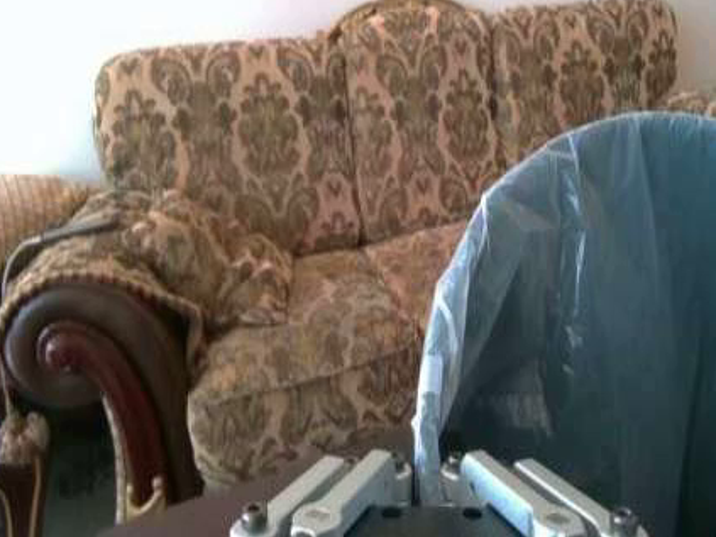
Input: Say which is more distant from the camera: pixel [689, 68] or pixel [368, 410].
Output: pixel [689, 68]
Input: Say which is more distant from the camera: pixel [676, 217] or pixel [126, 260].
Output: pixel [126, 260]
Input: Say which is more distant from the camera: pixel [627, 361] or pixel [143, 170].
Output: pixel [143, 170]
